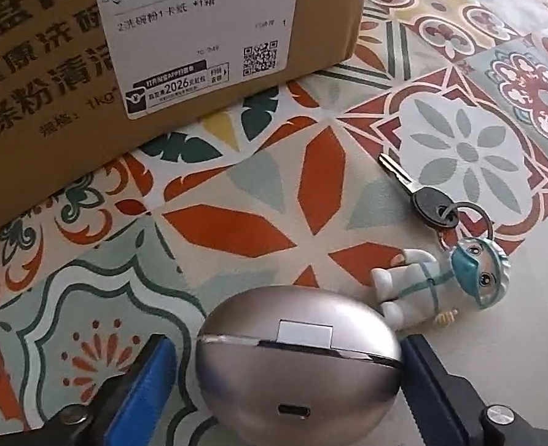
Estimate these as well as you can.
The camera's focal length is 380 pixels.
Question: Find which of the spot at [521, 286] and the spot at [32, 101] lies farther from the camera.
Answer: The spot at [521, 286].

Question: what is distance between the spot at [170, 132] and the spot at [32, 101]
Answer: 7.1 centimeters.

Question: Work out which of the spot at [63, 362] and the spot at [24, 229] is closer to the camera.
Answer: The spot at [63, 362].

Question: Next, the distance between the spot at [400, 196] and the spot at [204, 209].
Answer: 8.1 centimeters.

Question: Find the real distance, not the image one, between the spot at [521, 286] and the spot at [63, 362].
Answer: 18.9 centimeters.

Question: Looking at this photo, what's the depth of the spot at [170, 132]?
Answer: 17.0 centimeters.

Question: How far off is the spot at [400, 196] from whoever took this picture?
Answer: 15.1 centimeters.

